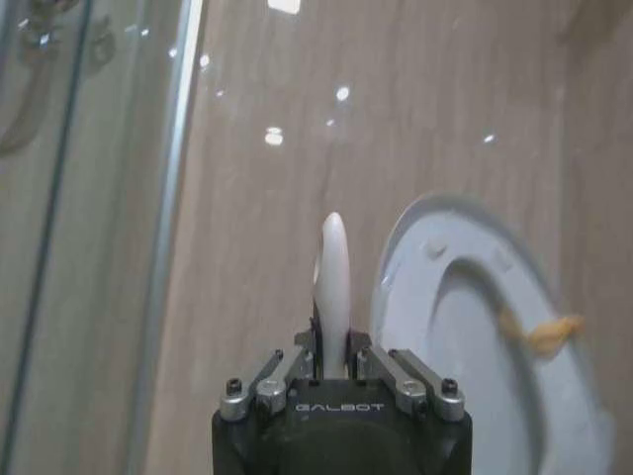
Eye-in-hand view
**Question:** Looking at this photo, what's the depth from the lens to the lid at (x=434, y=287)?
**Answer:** 50.2 cm

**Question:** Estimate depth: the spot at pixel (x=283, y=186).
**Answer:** 74.0 cm

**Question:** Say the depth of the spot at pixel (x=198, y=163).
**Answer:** 71.7 cm

